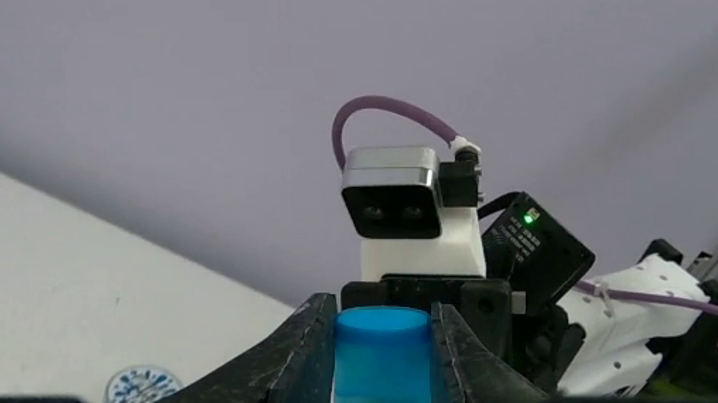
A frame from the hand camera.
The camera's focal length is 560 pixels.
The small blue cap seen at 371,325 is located 18 millimetres from the end effector's fingertips.
